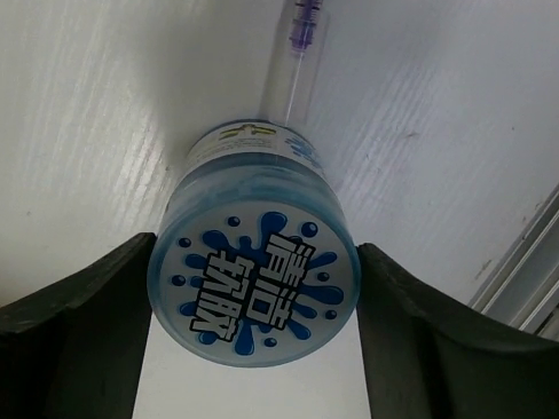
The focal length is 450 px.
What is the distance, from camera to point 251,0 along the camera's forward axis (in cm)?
16.0

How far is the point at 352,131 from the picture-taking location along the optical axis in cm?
18.6

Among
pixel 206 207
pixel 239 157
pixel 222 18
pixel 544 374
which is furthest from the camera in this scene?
pixel 222 18

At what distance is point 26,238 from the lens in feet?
0.645

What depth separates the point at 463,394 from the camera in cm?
6.5

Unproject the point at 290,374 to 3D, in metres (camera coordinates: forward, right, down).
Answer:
(0.246, 0.006, 0.090)

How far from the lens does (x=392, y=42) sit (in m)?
0.171

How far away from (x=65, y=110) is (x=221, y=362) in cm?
11.3

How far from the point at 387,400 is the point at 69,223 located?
0.152 m

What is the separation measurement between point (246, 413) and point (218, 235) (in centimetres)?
17.5

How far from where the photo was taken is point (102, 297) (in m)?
0.096

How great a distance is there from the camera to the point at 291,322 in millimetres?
134

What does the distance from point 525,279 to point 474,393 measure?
19.7 cm

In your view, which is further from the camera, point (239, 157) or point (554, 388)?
point (239, 157)

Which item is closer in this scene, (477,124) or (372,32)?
(372,32)

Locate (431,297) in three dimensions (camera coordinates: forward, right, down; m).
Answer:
(0.097, 0.033, 0.019)

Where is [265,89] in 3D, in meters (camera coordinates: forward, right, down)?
(0.175, -0.006, -0.047)

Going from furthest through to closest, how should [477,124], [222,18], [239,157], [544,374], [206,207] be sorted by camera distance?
[477,124] > [222,18] > [239,157] > [206,207] > [544,374]

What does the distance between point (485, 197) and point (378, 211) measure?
0.162ft

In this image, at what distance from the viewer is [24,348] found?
2.58 inches

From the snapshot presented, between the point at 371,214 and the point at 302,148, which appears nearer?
the point at 302,148

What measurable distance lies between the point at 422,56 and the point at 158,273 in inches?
5.05

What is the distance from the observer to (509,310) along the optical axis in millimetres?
240
